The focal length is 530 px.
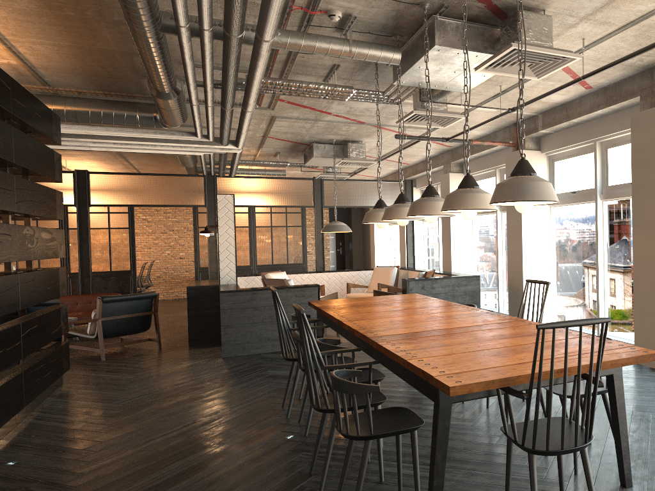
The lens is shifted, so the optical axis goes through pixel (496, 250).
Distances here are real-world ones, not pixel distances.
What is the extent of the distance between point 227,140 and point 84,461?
4.37 m

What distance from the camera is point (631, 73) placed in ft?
18.5

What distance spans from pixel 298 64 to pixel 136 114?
2275mm

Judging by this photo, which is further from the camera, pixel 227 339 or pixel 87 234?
pixel 87 234

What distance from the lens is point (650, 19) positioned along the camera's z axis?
13.9 feet

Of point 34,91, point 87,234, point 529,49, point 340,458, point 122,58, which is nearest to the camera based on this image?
point 340,458

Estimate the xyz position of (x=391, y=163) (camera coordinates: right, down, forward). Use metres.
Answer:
(-2.31, -1.93, 11.74)

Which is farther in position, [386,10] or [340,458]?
[386,10]

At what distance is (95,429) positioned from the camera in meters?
4.05

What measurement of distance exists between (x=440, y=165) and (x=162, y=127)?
5415mm

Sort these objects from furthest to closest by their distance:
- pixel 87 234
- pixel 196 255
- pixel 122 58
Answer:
pixel 196 255 > pixel 87 234 > pixel 122 58

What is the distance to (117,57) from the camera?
4806mm

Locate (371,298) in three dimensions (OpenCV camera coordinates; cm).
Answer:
(-131, 50, 557)

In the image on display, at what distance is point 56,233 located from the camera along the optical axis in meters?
5.22

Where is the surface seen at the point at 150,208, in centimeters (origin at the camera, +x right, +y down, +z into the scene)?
(-891, -109, 1371)

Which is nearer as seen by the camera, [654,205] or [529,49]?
[529,49]

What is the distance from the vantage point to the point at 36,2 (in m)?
3.69

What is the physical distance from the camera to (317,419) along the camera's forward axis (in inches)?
164

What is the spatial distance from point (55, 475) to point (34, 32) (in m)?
3.39

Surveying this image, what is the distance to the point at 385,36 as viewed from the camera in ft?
14.5

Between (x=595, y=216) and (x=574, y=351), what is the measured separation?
4.62 m

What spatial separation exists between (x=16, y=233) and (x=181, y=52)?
2.06 meters

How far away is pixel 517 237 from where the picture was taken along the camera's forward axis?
7925 millimetres
